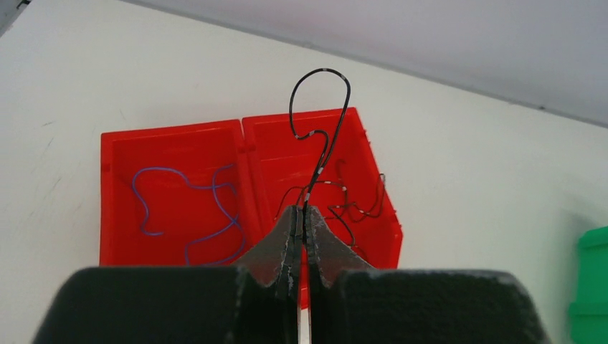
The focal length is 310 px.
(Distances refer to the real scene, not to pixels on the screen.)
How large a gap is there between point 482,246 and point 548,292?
0.295ft

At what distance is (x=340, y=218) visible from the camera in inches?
13.60

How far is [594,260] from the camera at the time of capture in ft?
1.20

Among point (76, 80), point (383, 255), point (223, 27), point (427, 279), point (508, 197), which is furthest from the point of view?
point (223, 27)

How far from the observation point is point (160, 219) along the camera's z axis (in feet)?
1.03

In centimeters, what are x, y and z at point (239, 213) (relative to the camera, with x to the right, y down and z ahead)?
(-7.2, 4.1, 33.0)

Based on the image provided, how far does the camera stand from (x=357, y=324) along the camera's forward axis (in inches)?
1.17

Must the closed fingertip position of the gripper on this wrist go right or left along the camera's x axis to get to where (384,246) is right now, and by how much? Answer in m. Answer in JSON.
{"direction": "right", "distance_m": 0.073}

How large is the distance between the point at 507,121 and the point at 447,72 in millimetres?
117

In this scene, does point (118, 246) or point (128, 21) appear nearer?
point (118, 246)

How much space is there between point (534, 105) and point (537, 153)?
11.0 centimetres

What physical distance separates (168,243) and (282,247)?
25.8 centimetres

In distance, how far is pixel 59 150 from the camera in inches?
13.08

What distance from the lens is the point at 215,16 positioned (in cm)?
45.3

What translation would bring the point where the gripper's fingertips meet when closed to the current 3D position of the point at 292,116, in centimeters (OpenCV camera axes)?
(-1.4, -7.4, 14.7)

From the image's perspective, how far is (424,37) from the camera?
0.44 meters

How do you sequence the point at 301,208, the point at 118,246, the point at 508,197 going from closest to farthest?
the point at 301,208, the point at 118,246, the point at 508,197

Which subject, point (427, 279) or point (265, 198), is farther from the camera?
point (265, 198)

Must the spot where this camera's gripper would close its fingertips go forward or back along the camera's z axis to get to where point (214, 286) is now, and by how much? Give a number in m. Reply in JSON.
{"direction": "back", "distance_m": 0.117}

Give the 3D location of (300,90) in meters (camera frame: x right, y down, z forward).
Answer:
(-0.011, -0.115, 0.424)

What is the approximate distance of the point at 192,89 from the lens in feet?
1.30

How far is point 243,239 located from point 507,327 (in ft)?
1.01

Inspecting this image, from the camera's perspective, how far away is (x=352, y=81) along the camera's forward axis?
452 mm

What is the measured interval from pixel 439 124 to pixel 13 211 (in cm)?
50.8

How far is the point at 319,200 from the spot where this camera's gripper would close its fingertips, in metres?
0.21

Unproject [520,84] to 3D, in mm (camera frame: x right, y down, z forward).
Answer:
(336, -143, 488)
